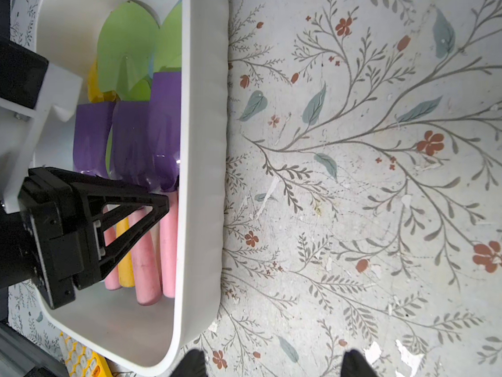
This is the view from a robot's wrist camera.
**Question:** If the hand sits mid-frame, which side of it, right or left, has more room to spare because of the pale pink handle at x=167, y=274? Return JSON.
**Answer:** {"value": "right"}

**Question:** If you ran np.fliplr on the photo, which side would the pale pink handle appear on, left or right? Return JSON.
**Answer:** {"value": "right"}

